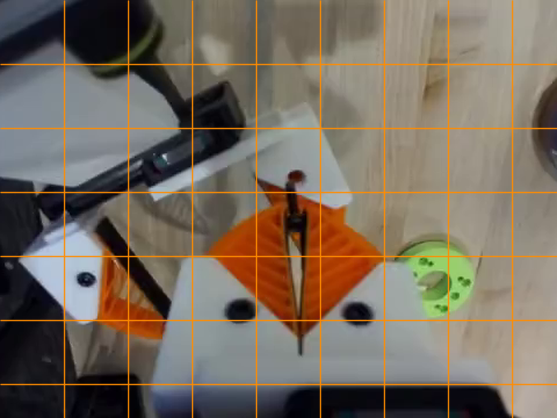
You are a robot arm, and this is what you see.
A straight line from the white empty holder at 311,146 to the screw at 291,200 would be 4 cm long.
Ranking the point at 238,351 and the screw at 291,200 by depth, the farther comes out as the screw at 291,200.
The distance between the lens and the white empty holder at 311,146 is 21 cm.
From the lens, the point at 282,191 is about 22 cm away.
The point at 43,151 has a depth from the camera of 15 cm.
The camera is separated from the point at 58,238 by 23 cm.
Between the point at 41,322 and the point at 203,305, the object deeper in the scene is the point at 41,322.
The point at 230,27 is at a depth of 35 cm.
